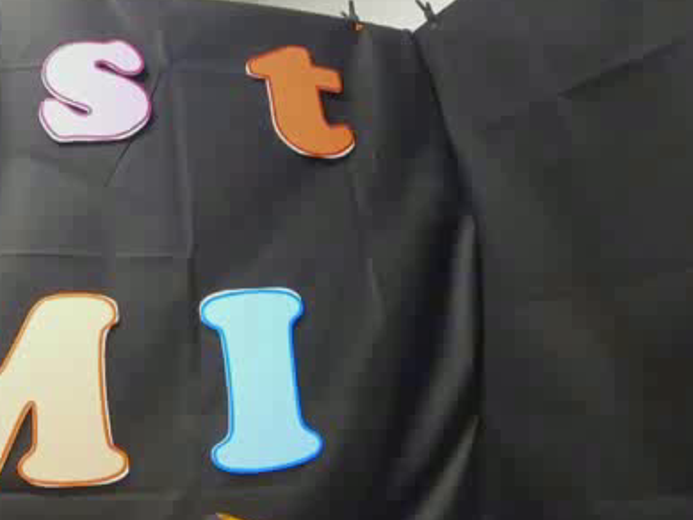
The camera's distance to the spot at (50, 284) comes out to 63.2 cm.
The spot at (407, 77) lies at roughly 111.4 cm from the camera.
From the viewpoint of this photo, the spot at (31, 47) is 75.2 cm away.
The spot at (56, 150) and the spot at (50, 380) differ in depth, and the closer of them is the spot at (50, 380).
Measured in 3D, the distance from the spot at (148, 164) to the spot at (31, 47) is 31.4 cm.
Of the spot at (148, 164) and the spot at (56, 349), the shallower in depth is the spot at (56, 349).
